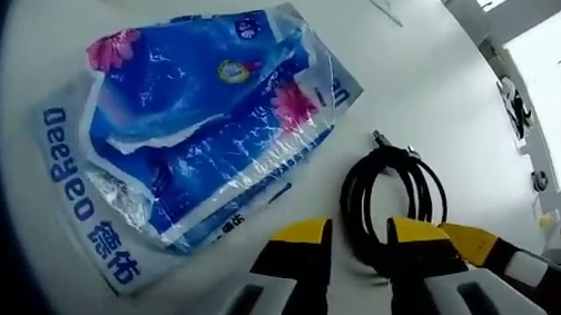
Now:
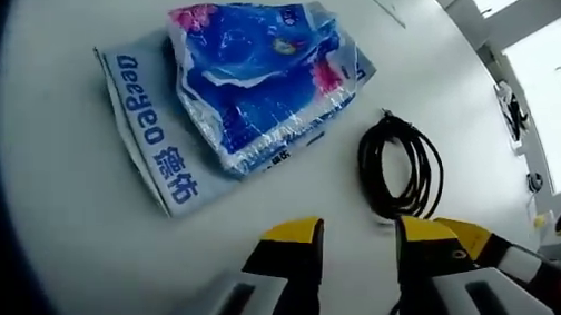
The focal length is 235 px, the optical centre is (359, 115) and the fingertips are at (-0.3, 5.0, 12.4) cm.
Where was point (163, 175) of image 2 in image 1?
[101, 254]
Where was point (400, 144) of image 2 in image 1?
[395, 174]
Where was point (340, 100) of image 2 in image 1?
[312, 137]
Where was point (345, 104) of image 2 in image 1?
[320, 140]
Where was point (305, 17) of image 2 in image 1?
[269, 26]
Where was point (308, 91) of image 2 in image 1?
[269, 130]
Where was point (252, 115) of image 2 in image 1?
[189, 175]
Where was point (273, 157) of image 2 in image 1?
[223, 225]
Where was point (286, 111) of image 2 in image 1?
[236, 164]
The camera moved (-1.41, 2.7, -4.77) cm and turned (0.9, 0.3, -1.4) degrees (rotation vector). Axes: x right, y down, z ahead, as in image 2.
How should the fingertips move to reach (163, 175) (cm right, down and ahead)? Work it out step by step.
Same point in image 1: (101, 254)
Lens distortion: too large to triangulate
Estimated depth ≈ 8.1 cm
Right of the camera ≈ -9.5 cm
Down from the camera ≈ 2.9 cm
From the fingertips = (right, down, depth) − fingertips = (-9.5, 2.9, 8.1) − (-0.3, 5.0, 12.4) = (-9.2, -2.1, -4.3) cm
Would closing now pinch that exact spot? no
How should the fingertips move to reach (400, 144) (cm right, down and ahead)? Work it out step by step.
Same point in image 1: (395, 174)
Lens distortion: small
Without the rotation = (395, 174) rotated by (-0.9, -0.3, 1.4) degrees = (392, 179)
Parallax in y = 179 − 144 = 35 px
Pixels from centre = 179 − 115 = 64 px
Depth = (focal length × move down − pixels from centre × move ahead) ÷ parallax = (235 × 2.7 − 64 × (-4.77)) ÷ 35 = (634.5 − (-305.28)) ÷ 35 = 939.78 ÷ 35 = 26.9 cm
Right of the camera = (x − centre x) × depth ÷ focal length = (400 − 359) × 26.9 ÷ 235 = 4.7 cm
Down from the camera = (y − centre y) × depth ÷ focal length = (144 − 115) × 26.9 ÷ 235 = 3.3 cm
From the fingertips = (right, down, depth) − fingertips = (4.7, 3.3, 26.9) − (-0.3, 5.0, 12.4) = (5.0, -1.7, 14.5) cm
Would closing now pinch that exact spot? no
